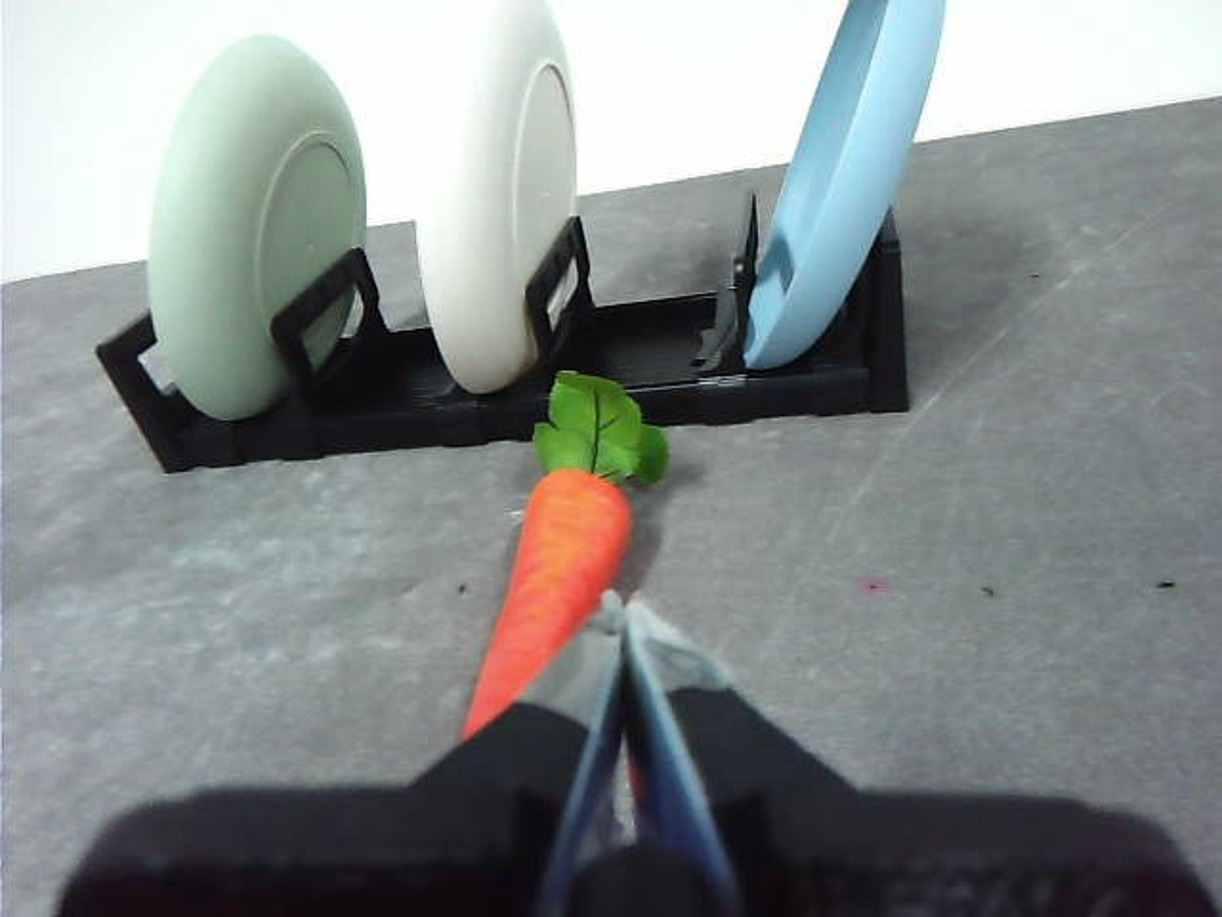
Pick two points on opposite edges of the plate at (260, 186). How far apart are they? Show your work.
Physical span ≈ 18.2 cm
Edges: (199, 410), (309, 58)
Apparent span = √((309 − 199)² + (410 − 58)²) = 369 px
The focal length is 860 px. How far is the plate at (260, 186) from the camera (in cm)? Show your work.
Depth = focal length × physical span / apparent span = 860 × 18.2 / 369 = 42.4 cm
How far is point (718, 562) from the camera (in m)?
0.326
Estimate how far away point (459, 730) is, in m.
0.284
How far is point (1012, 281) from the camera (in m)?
0.464
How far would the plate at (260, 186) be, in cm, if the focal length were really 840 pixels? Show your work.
Depth = focal length × physical span / apparent span = 840 × 18.2 / 369 = 41.4 cm
